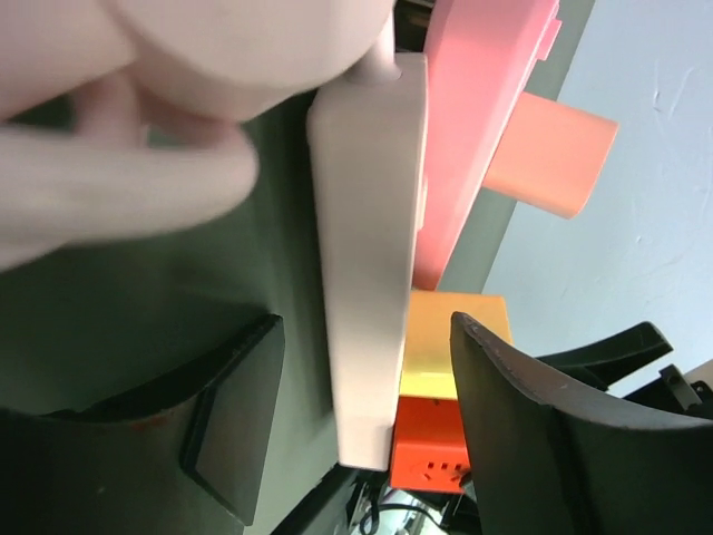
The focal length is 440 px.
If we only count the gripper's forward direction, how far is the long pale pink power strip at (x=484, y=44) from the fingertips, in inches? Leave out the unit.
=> 1.5
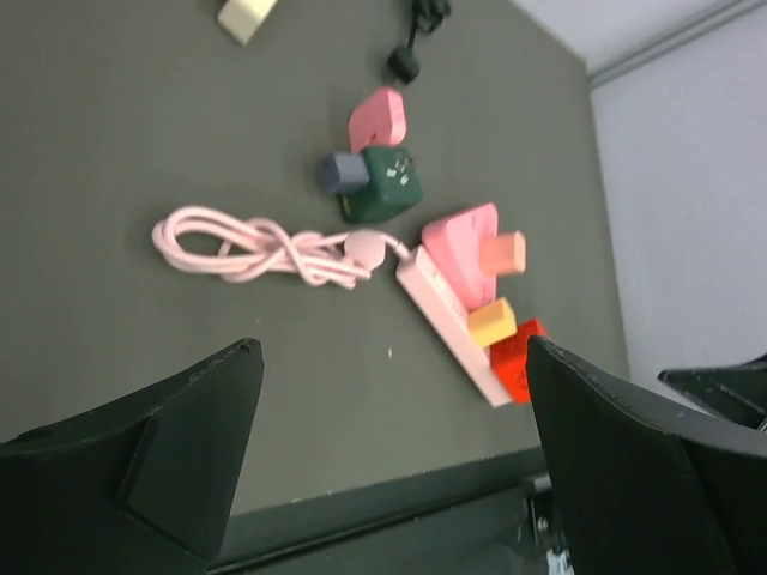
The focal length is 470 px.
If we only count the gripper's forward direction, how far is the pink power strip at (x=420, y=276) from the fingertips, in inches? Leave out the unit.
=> 8.7
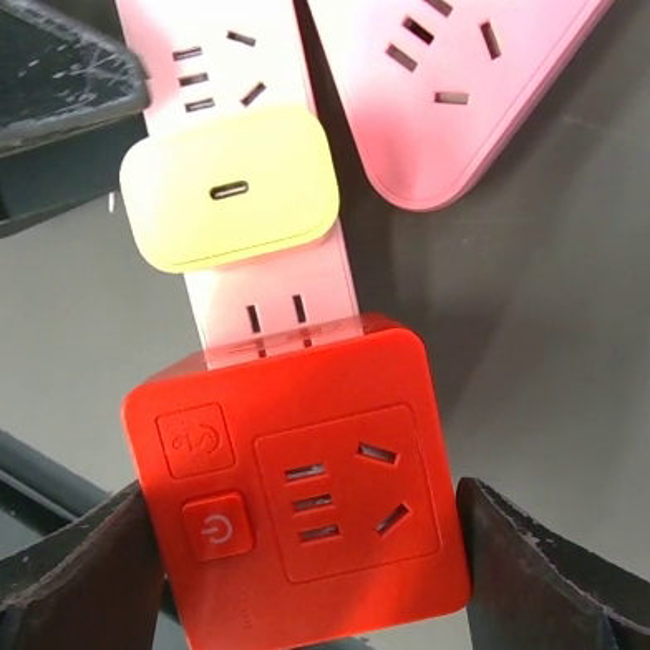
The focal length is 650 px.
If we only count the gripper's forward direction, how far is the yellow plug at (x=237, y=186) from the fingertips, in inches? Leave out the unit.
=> 1.6
